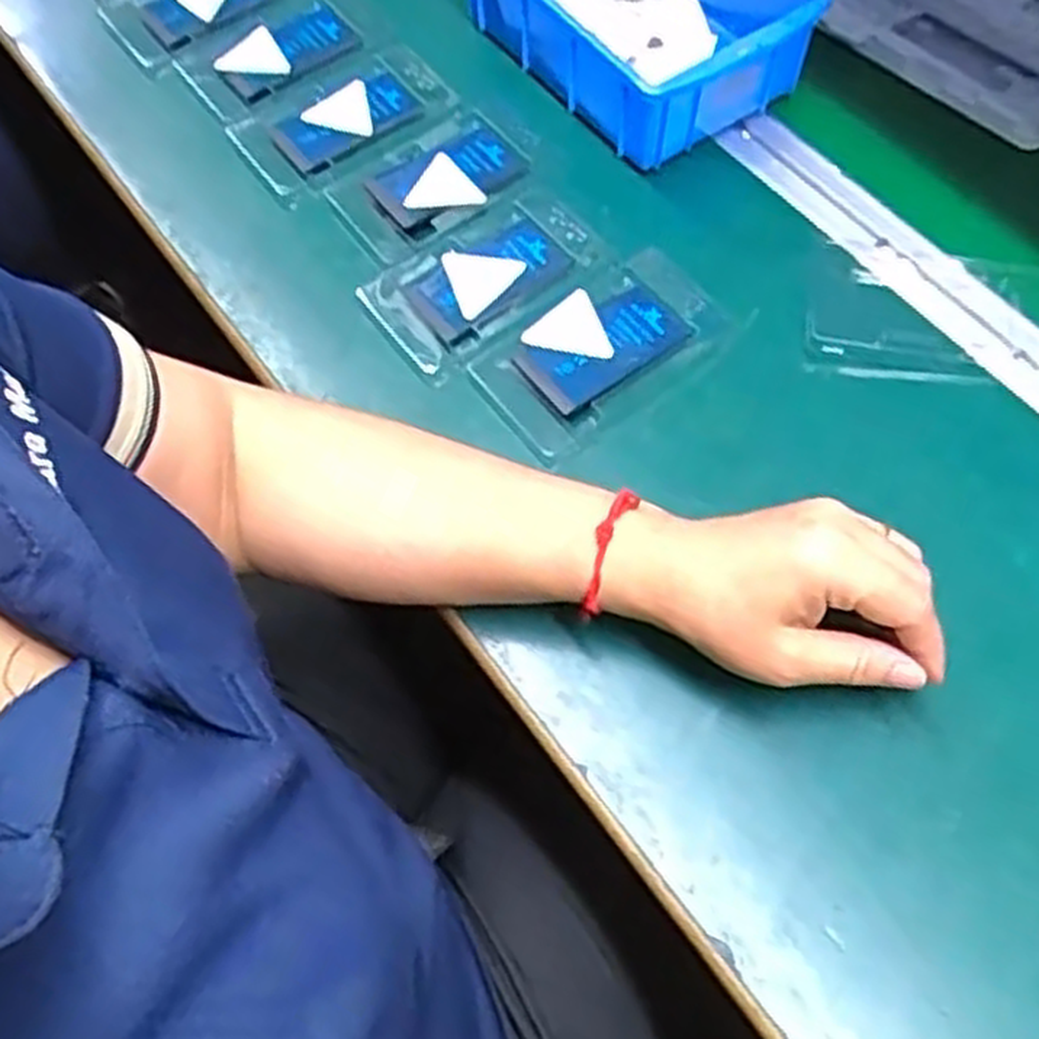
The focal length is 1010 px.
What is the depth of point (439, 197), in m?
0.593
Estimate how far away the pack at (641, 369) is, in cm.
53.5
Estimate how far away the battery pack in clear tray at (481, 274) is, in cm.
56.5
